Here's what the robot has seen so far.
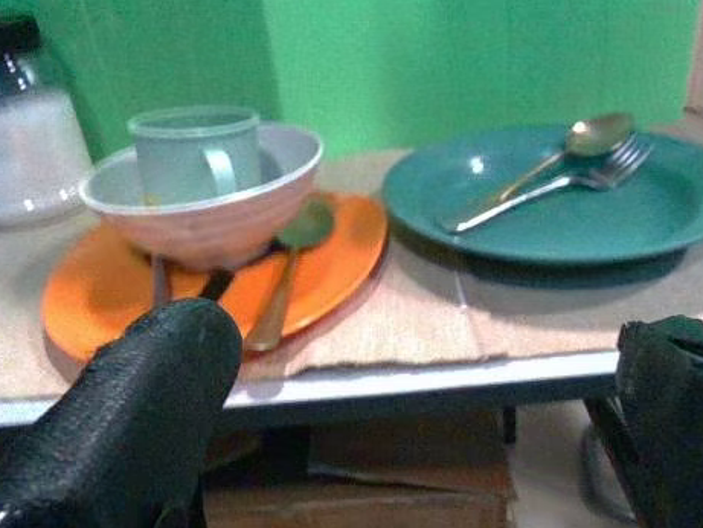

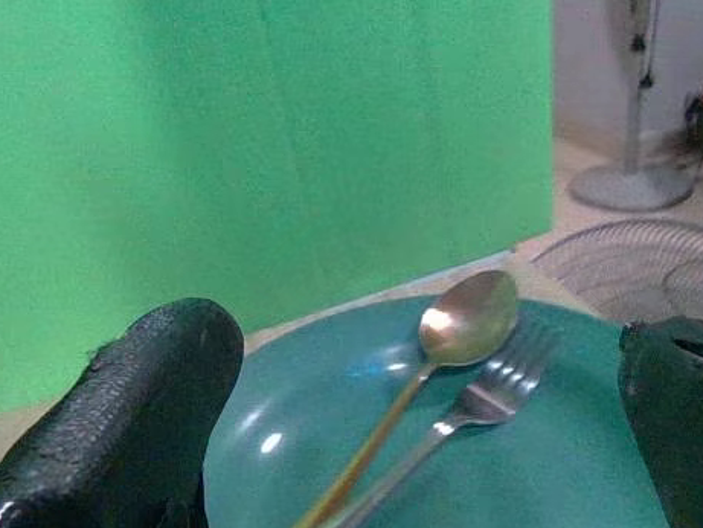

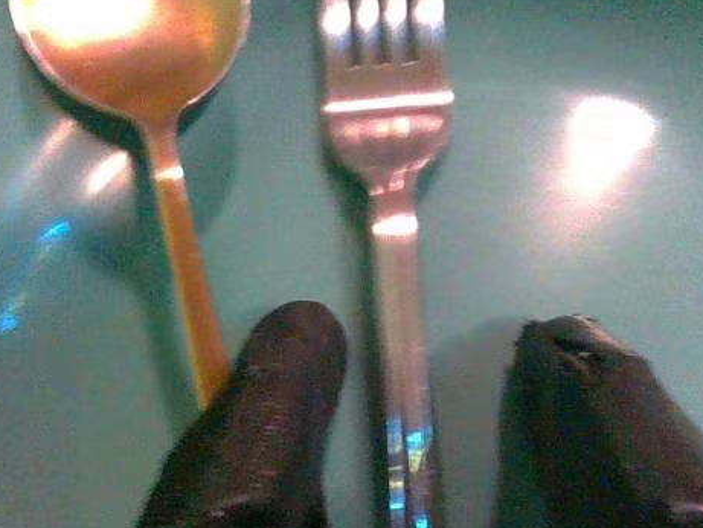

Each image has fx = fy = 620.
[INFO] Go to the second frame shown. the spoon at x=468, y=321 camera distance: 0.30 m.
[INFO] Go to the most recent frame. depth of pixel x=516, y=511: 0.09 m.
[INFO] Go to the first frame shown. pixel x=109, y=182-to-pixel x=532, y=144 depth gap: 0.09 m.
